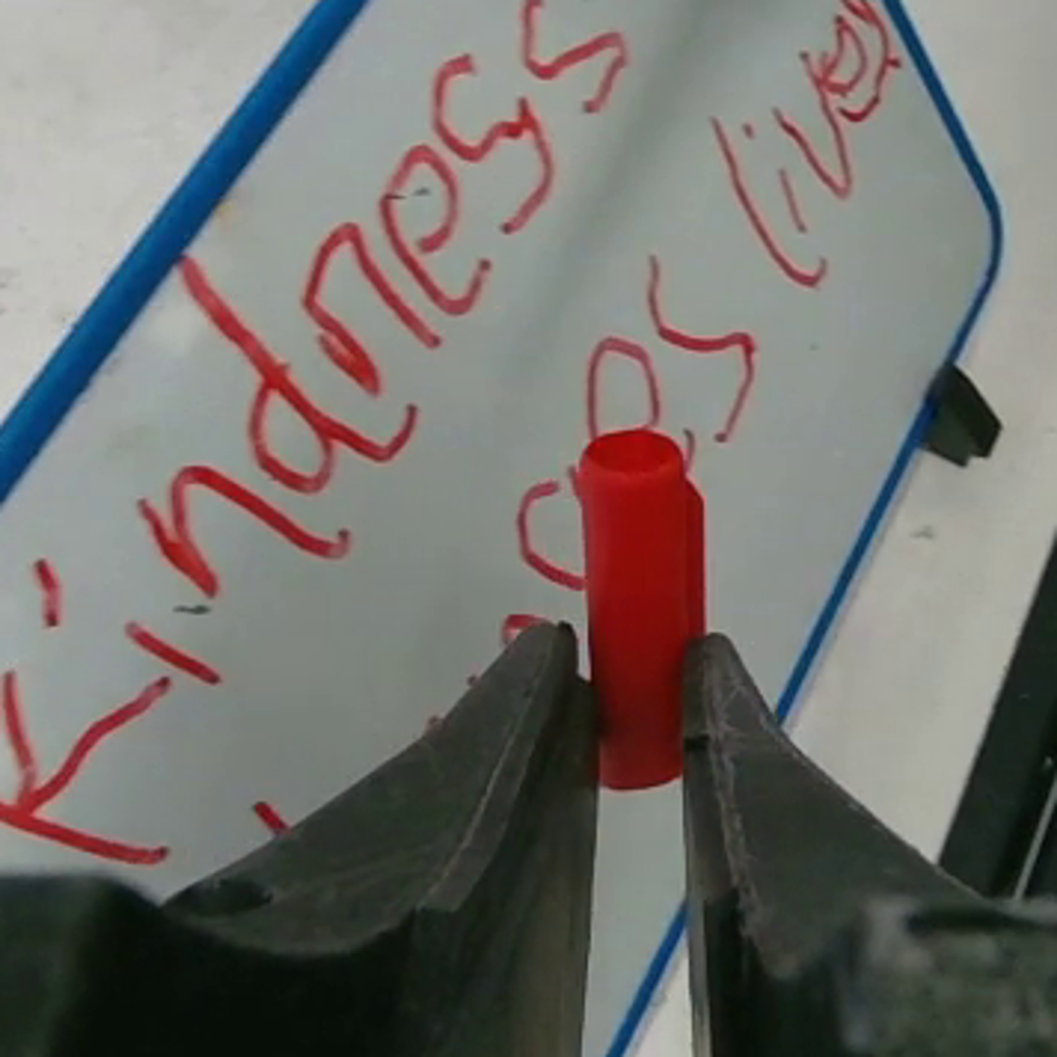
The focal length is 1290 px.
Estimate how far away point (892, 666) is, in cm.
37.9
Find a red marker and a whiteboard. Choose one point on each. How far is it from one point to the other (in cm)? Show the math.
Red marker: at (633, 488), depth ≈ 13.2 cm
Whiteboard: at (583, 200), depth ≈ 26.8 cm
Offset in the image plane ≈ 6.4 cm
Depth offset = 26.8 - 13.2 = 13.6 cm
Straight-line distance = √(offset in the image plane² + depth offset²) = √(6.4² + 13.6²) = 15.0 cm
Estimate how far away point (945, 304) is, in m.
0.379
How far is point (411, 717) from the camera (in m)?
0.256
